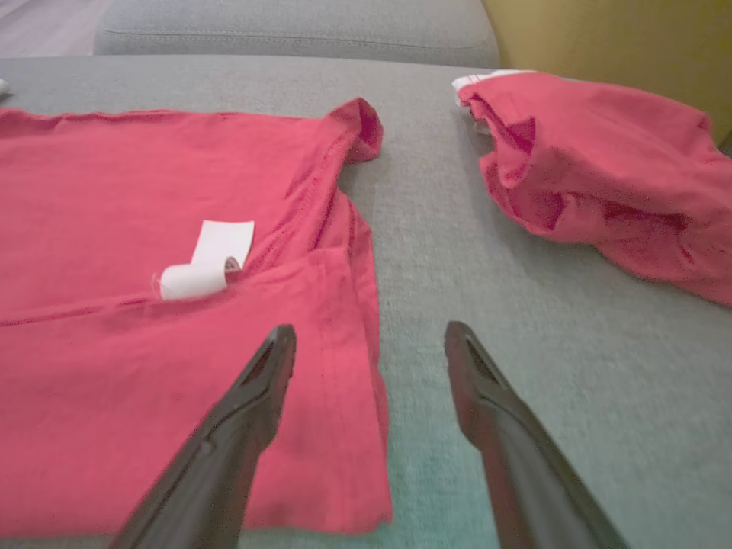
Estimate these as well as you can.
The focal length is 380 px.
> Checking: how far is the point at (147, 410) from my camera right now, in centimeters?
That's 12.8 cm.
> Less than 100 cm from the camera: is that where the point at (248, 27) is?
Yes
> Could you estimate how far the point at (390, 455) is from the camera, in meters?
Maybe 0.134 m.
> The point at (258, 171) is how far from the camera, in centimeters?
Somewhere near 21.2 cm.
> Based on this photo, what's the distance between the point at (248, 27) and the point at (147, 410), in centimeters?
My estimate is 49.6 cm.
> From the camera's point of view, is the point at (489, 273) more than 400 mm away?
No
